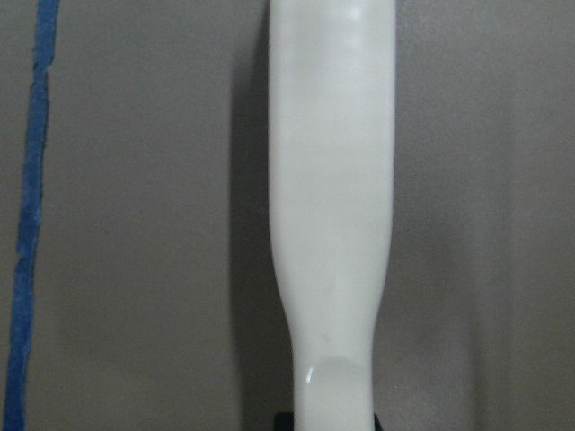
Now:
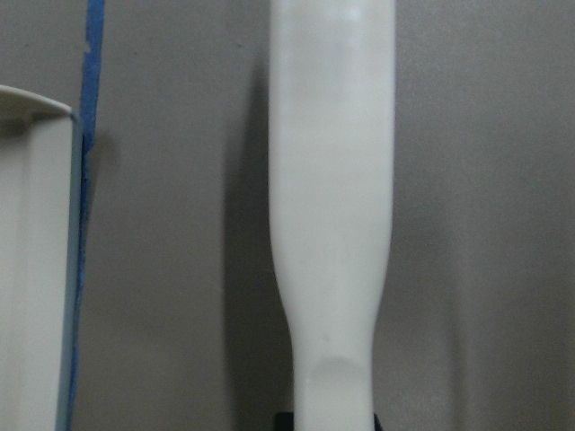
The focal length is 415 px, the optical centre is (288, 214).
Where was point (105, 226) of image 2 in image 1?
[66, 156]
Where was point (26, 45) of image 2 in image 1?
out of view
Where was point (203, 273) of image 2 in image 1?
[182, 213]
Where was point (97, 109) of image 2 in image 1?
[58, 17]
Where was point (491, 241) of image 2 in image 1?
[512, 183]
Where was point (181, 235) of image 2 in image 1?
[157, 168]
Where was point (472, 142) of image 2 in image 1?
[494, 69]
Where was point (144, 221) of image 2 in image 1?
[113, 151]
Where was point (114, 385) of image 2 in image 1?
[76, 340]
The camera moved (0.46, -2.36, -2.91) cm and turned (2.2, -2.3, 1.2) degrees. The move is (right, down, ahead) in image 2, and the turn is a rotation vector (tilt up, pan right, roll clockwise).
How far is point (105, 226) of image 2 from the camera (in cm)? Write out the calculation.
Match in image 1: (66, 156)
Lens distortion: small
Corrected for the turn = (66, 156) rotated by (-2.2, 2.3, -1.2) degrees = (87, 178)
Shift in y = 178 - 226 = -48 px
Pixels from centre = 178 - 214 = -36 px
Depth = (focal length × move down - pixels from centre × move ahead) / shift = (415 × (-2.36) - (-36) × (-2.91)) / (-48) = (-979.4 - 104.76) / (-48) = -1084.16 / (-48) = 22.6 cm
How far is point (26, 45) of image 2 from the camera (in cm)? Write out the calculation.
Match in image 1: out of view, so can't triangulate
Estimated depth ≈ 23.1 cm
